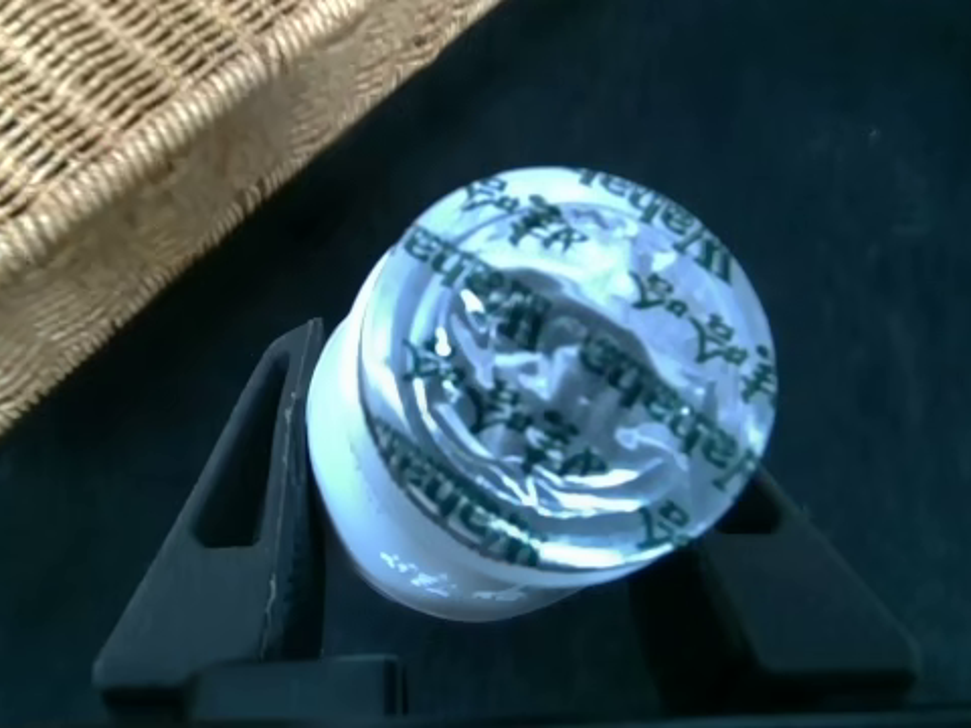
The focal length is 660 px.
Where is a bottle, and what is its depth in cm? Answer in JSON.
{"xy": [543, 393], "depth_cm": 6.5}
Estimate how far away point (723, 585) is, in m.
0.072
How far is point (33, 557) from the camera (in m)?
0.173
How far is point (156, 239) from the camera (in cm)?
18.0
